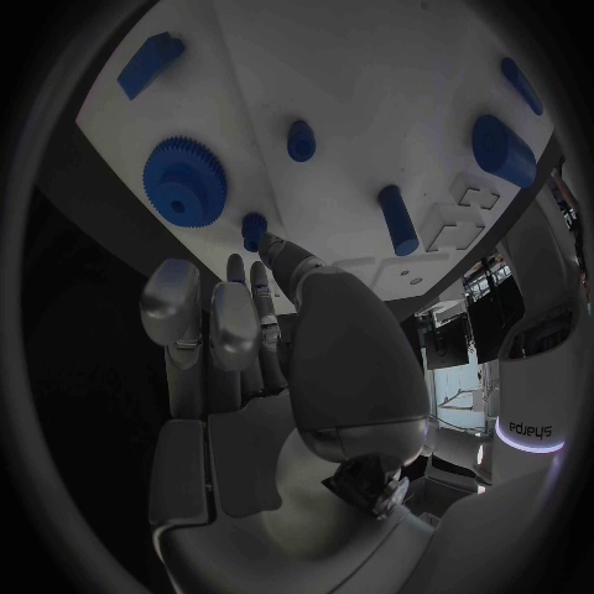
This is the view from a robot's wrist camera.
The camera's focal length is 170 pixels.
For the small blue peg, the width is 2 centimeters.
The distance of the blue gear from the small blue peg is about 6 centimeters.
In the comparison between the blue gear and the small blue peg, the closer to the camera is the blue gear.
